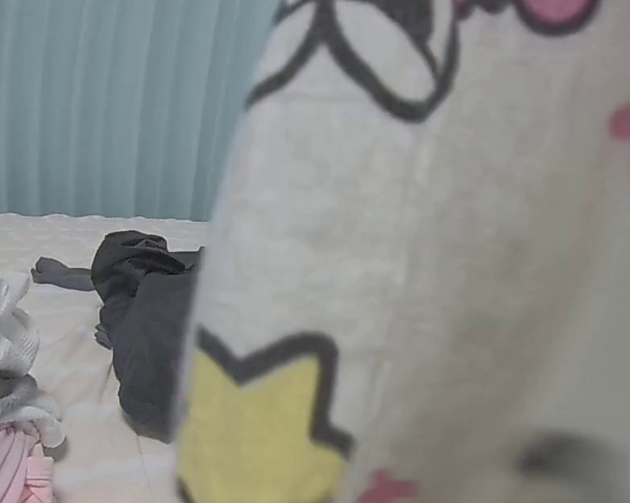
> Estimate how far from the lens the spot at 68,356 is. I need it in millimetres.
I'd estimate 381 millimetres.
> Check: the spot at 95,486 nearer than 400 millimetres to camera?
yes
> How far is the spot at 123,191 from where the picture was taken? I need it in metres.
Somewhere near 1.274 metres.
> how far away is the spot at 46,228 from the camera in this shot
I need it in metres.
It's roughly 0.826 metres from the lens.
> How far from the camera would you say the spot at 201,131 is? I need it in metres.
1.375 metres or so.
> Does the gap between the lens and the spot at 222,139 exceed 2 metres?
no
